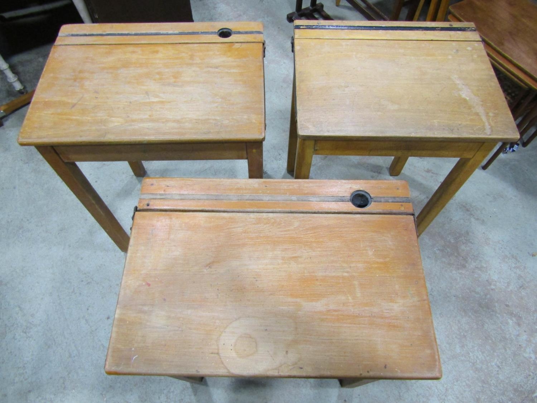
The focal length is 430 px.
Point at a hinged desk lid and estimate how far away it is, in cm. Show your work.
Position in the image: (274, 282)
Edges: (124, 277), (425, 288)
Span in pixels = sqrt((425 - 124)^2 + (288 - 277)^2) = 301 px
Real span: about 62.9 cm
Distance from the camera = focal length * real span / span in pixels = 430 * 62.9 / 301 = 89.9 cm
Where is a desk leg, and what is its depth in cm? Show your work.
Position in the image: (86, 195)
Edges: (45, 147), (127, 245)
Span in pixels = sqrt((127 - 45)^2 + (245 - 147)^2) = 128 px
Real span: about 36.3 cm
Distance from the camera = focal length * real span / span in pixels = 430 * 36.3 / 128 = 121.9 cm
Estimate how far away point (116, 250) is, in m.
1.55
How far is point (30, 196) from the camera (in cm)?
167.6
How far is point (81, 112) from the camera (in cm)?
106.5
